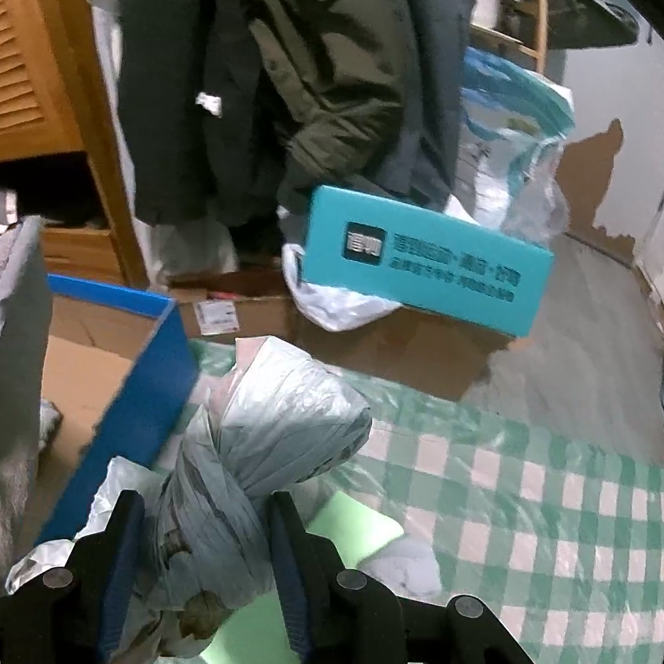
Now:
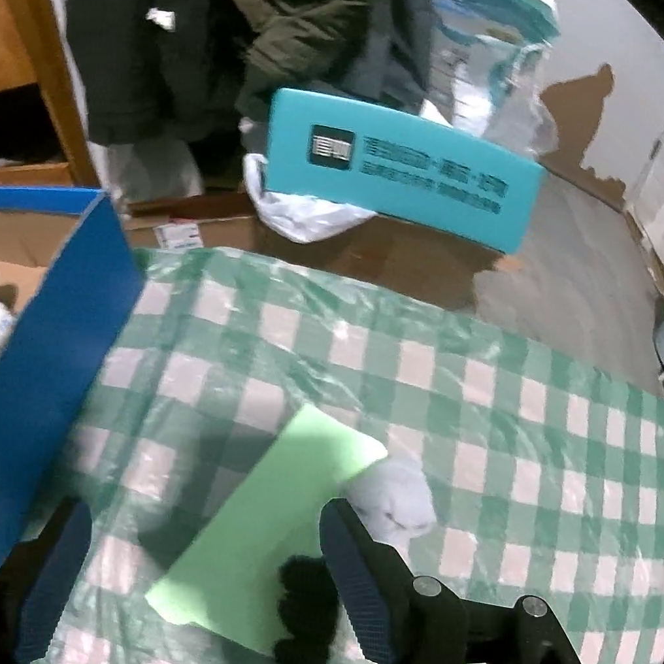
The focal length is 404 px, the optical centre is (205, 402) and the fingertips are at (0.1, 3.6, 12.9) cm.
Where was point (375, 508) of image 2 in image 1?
[392, 579]
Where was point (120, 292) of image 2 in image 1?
[178, 383]
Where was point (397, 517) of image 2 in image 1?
[410, 586]
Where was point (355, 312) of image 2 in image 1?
[381, 409]
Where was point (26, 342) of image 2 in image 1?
[106, 432]
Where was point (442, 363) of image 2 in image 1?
[454, 453]
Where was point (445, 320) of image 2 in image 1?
[458, 415]
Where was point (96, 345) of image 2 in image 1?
[156, 431]
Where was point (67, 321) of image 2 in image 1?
[138, 414]
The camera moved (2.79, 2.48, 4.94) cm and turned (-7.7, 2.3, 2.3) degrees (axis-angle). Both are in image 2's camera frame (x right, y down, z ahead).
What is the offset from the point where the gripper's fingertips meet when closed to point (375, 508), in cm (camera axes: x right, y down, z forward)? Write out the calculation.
Match in image 1: (392, 579)
Lens distortion: too large to triangulate
Depth ~ 22.1 cm
Right of the camera ~ 10.2 cm
Down from the camera ~ 6.3 cm
From the fingertips = (right, down, depth) - fingertips = (10.2, 6.3, 22.1) - (0.1, 3.6, 12.9) = (10.1, 2.7, 9.2) cm
Would closing now pinch that exact spot? no
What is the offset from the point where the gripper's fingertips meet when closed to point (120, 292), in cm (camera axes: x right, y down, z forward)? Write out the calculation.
Match in image 1: (178, 383)
Lens distortion: too large to triangulate
Depth ~ 30.4 cm
Right of the camera ~ -6.6 cm
Down from the camera ~ -8.6 cm
From the fingertips = (right, down, depth) - fingertips = (-6.6, -8.6, 30.4) - (0.1, 3.6, 12.9) = (-6.7, -12.2, 17.5) cm
Would closing now pinch that exact spot? no
